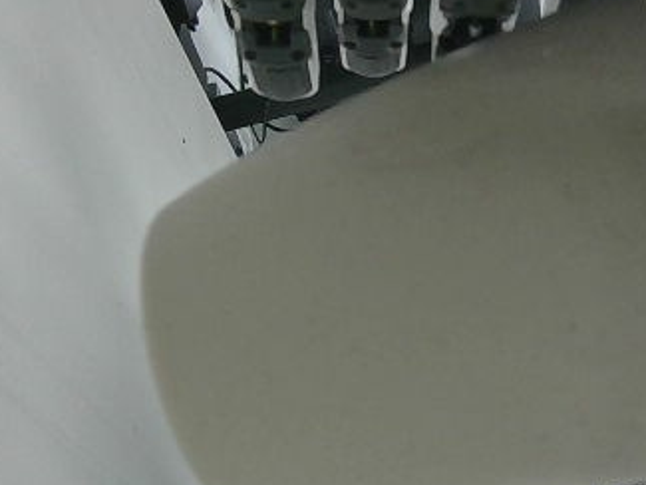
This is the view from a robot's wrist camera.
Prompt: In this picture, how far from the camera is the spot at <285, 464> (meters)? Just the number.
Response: 0.129

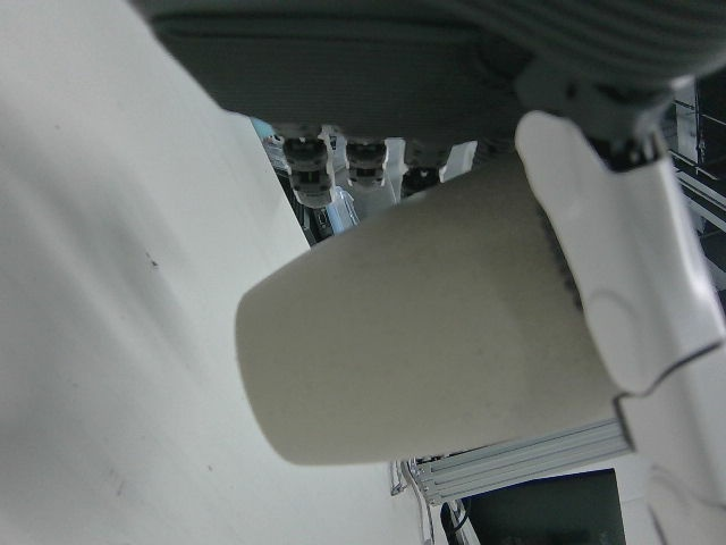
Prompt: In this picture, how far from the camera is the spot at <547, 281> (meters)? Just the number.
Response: 0.102

